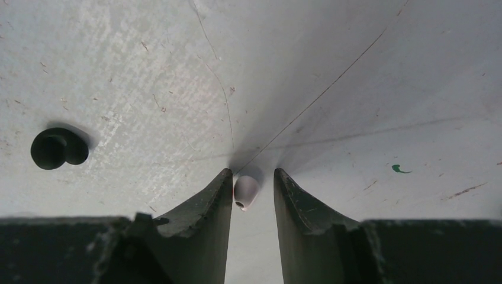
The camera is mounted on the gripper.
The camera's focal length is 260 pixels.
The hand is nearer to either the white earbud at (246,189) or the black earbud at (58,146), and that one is the white earbud.
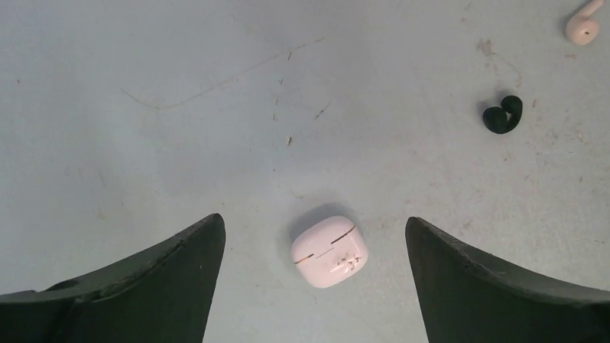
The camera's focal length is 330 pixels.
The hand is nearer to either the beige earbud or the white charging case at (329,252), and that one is the white charging case.
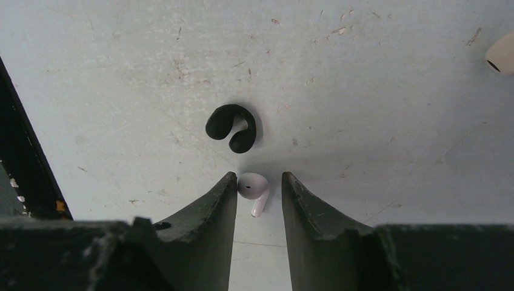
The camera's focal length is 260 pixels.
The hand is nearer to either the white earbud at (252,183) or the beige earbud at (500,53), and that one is the white earbud.
